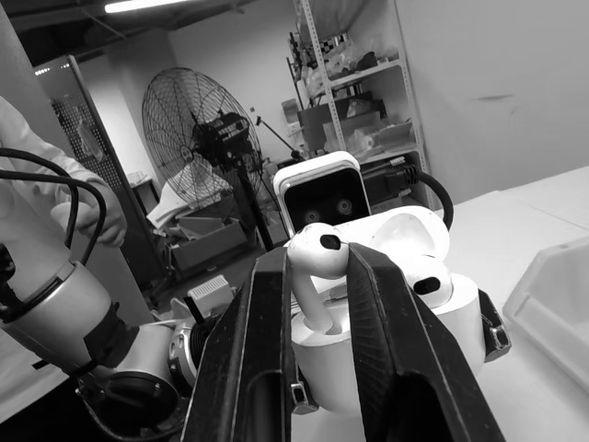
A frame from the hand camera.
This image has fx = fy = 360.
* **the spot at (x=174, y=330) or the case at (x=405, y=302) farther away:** the spot at (x=174, y=330)
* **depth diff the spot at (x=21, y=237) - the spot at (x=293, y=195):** 5.4 centimetres
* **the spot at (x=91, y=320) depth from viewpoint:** 26.7 centimetres
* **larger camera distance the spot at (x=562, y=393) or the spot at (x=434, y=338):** the spot at (x=562, y=393)
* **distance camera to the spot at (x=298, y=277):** 10.7 centimetres
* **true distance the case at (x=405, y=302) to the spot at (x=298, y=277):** 4.3 centimetres
